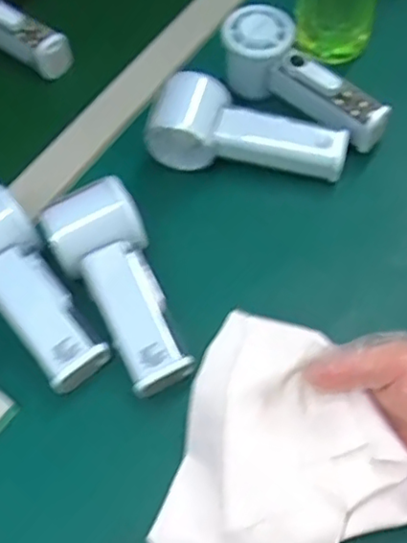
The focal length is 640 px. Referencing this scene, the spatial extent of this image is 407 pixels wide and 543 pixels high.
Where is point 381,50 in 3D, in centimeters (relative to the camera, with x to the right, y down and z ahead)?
(21.6, -26.9, 75.4)

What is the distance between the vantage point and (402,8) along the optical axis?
67.6 cm

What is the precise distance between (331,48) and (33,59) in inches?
10.80

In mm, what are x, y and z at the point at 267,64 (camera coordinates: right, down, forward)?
(52, -169, 512)

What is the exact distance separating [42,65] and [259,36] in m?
0.21

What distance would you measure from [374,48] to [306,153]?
269 mm

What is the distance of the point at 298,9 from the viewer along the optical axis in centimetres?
55.4

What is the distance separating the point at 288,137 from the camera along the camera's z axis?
1.863 feet

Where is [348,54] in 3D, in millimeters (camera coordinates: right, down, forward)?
(133, -199, 571)

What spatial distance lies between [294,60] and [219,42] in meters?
0.06

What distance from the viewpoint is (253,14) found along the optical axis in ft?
1.68

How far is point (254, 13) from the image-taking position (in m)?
0.51

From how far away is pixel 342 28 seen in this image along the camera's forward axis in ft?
1.84

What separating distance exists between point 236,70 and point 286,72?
0.05 metres

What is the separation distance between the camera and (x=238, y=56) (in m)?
0.52

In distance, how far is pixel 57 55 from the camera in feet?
1.94

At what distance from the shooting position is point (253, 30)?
0.51 meters
